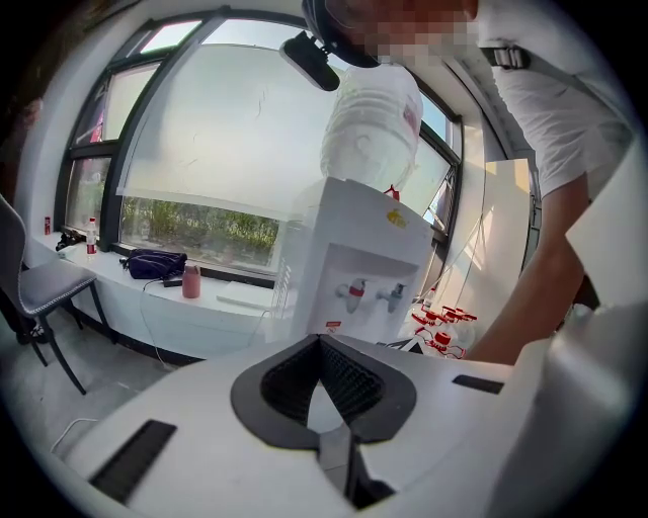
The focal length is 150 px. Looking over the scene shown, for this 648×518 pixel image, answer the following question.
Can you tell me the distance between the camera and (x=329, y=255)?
0.236 meters

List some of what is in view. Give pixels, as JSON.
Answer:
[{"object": "large window", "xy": [203, 153]}, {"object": "grey chair", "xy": [35, 287]}, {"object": "white ledge", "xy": [122, 303]}]

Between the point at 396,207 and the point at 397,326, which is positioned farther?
the point at 397,326

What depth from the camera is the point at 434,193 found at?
1204mm

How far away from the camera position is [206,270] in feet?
2.339

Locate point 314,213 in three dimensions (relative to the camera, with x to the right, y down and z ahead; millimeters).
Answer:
(-12, -67, 220)

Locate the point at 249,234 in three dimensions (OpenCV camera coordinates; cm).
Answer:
(-42.9, -14.9, 84.5)

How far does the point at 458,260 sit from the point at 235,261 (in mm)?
1719

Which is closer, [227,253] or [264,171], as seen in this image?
[264,171]

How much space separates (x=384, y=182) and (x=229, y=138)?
0.893 m

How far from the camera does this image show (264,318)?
555mm

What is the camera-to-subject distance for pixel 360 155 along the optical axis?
0.268 meters

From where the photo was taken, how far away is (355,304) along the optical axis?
249 mm

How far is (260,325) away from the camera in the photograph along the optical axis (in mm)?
554

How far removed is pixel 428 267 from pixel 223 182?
5.806ft

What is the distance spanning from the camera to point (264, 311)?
23.42 inches

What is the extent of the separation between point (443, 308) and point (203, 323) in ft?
4.529

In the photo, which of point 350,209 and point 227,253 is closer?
point 350,209
